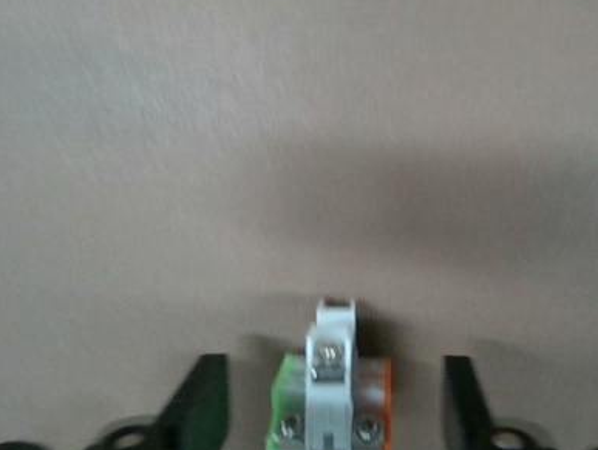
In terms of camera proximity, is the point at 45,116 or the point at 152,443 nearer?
the point at 152,443

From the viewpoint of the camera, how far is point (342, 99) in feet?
0.547

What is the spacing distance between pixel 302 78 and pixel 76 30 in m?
0.066

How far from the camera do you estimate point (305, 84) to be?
167 mm

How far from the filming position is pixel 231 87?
6.71 inches

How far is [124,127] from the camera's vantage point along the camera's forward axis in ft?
0.578

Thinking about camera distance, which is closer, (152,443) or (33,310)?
(152,443)

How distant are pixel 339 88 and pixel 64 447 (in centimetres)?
13.4

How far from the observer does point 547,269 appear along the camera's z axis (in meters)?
0.166

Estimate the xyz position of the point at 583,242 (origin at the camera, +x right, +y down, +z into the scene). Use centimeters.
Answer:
(8.1, 0.5, 16.3)

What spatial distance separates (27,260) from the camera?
0.609ft

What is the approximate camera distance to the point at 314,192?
0.172m

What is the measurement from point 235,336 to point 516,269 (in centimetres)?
8.4

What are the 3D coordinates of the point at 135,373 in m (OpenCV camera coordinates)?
(-0.047, 0.043, 0.186)

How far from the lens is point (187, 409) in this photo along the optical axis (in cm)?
13.7

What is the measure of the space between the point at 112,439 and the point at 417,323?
0.087 m

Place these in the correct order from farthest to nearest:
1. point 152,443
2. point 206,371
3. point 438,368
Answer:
point 438,368 → point 206,371 → point 152,443

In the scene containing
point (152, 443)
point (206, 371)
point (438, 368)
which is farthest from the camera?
point (438, 368)

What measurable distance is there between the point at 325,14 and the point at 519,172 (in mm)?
71

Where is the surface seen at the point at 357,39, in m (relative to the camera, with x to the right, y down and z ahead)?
(0.016, -0.052, 0.164)

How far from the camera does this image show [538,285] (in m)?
0.167

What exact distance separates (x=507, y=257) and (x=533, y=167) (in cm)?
2.7
